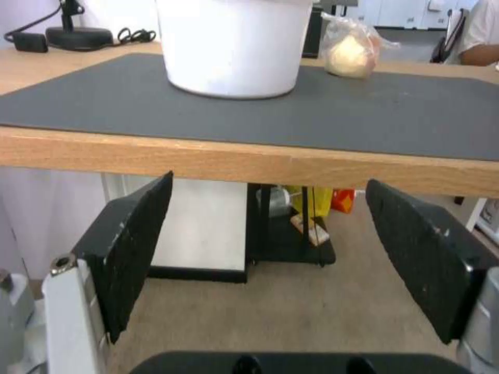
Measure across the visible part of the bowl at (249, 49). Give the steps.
Physical size ≈ 18.5 cm
Edges: (162, 49), (302, 49)
Size in pixels = 302 - 162 = 140 px
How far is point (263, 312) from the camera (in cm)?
106.6
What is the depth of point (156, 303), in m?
1.063
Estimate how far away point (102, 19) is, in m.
0.794
